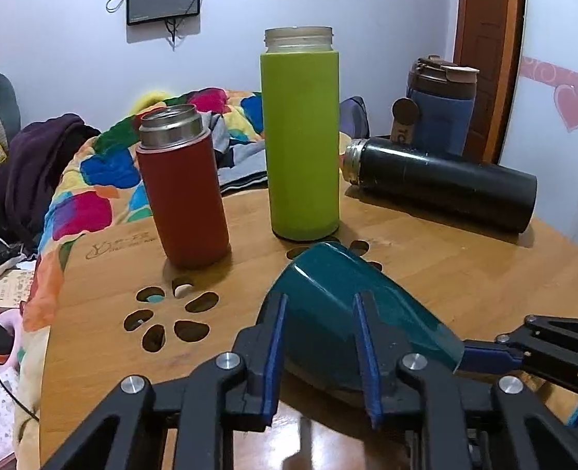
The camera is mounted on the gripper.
depth check: the surface at (252, 343) beyond the surface at (496, 68)? no
Does the camera see the surface at (295, 31) from a shorter distance than the surface at (351, 390)? no
depth from camera for the surface at (511, 165) 127.4 centimeters
What's the depth of the surface at (285, 70) in this frame? 20.8 centimeters
What is the distance between the camera and the surface at (502, 146)? 130.6 centimeters
